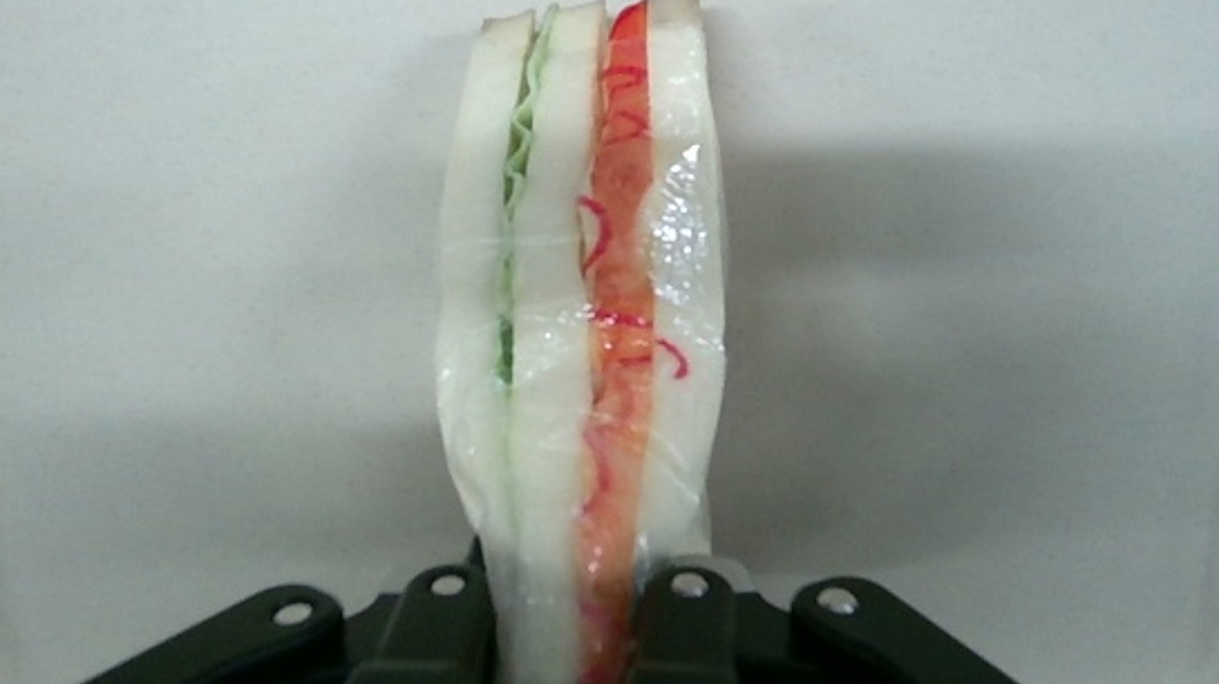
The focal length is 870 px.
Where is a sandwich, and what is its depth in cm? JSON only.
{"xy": [582, 338], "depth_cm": 13.9}
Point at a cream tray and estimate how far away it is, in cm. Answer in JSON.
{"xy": [996, 139], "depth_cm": 21.6}
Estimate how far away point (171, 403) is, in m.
0.229
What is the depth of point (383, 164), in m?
0.214
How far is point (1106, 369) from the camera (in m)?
0.231
